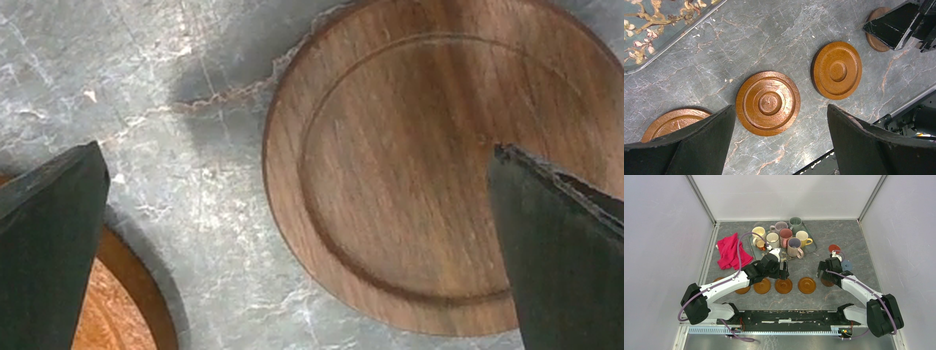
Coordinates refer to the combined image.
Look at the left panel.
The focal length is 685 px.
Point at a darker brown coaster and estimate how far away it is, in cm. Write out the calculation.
Position in the image: (457, 150)
Opposite edges: (311, 276), (579, 22)
Span in pixels = sqrt((579 - 311)^2 + (276 - 22)^2) = 369 px
Real span ≈ 8.8 cm
Depth = focal length * real span / span in pixels = 685 * 8.8 / 369 = 16.3 cm
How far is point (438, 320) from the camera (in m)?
0.170
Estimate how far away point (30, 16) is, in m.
0.176
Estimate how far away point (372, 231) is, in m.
0.166
